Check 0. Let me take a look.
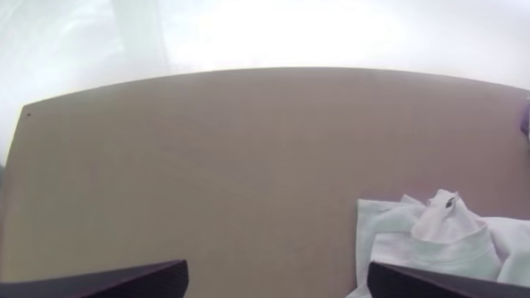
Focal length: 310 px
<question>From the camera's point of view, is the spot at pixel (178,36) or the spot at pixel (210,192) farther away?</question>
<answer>the spot at pixel (178,36)</answer>
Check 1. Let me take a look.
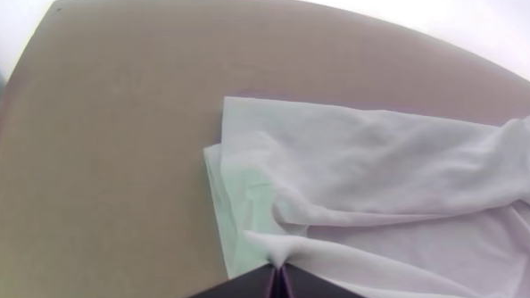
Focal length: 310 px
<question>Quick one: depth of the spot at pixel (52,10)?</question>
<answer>33.2 cm</answer>
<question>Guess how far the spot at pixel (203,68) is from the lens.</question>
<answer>31.0 cm</answer>
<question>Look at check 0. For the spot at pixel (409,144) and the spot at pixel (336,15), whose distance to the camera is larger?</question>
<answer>the spot at pixel (336,15)</answer>
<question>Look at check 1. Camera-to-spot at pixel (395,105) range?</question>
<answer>33.1 cm</answer>
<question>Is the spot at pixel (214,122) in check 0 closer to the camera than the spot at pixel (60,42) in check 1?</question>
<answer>nope</answer>
